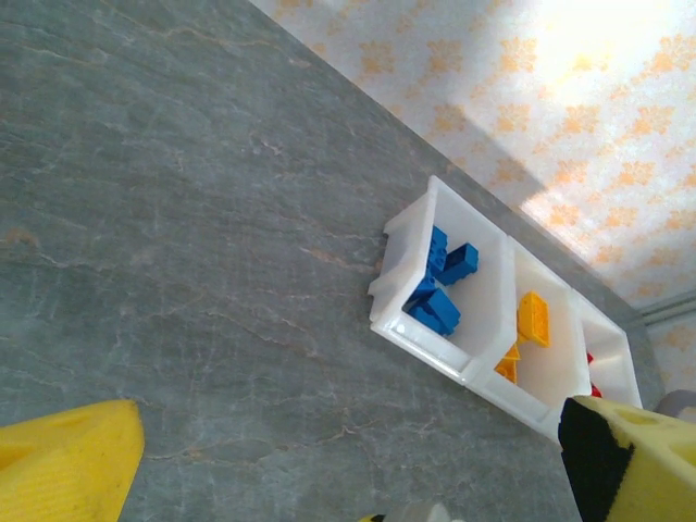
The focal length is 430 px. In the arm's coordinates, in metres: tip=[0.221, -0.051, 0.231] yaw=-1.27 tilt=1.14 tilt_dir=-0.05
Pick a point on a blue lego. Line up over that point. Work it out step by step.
Blue lego: pixel (462, 260)
Where the gripper would land: (121, 489)
Gap right in the image ≈ 0.285 m
Gap up in the image ≈ 0.239 m
Image right, in the arm's axes = (cos(yaw), sin(yaw)) = (cos(-1.27), sin(-1.27)) = (0.296, -0.955)
Image up, in the arm's axes = (-sin(yaw), cos(yaw)) = (0.955, 0.296)
Move = gap right × image right + gap up × image up = 0.285 × (0.296, -0.955) + 0.239 × (0.955, 0.296) = (0.313, -0.201) m
Goal = tip + move = (0.221, -0.051) + (0.313, -0.201) = (0.534, -0.252) m
Length of the move = √(0.313² + (-0.201)²) = 0.372 m
Lined up before moving (within 0.02 m)? 0.372 ≥ 0.02, so no
